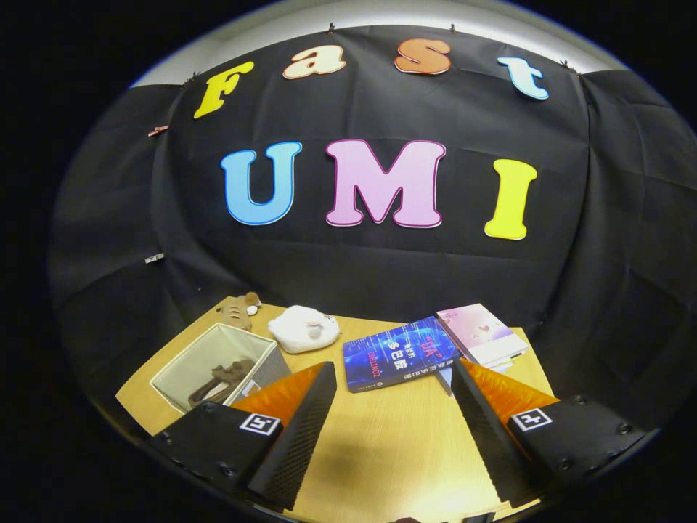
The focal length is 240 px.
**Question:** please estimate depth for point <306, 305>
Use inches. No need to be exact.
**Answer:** about 36 in

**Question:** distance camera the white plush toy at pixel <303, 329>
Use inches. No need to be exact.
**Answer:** about 23 in

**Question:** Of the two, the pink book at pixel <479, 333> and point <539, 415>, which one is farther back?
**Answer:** the pink book at pixel <479, 333>

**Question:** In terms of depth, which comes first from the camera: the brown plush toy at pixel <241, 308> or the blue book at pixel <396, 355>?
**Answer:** the blue book

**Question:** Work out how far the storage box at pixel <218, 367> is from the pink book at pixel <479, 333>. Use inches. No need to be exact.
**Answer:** about 26 in

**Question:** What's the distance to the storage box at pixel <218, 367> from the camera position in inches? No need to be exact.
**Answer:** about 19 in

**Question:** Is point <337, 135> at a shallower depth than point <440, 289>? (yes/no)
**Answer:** yes

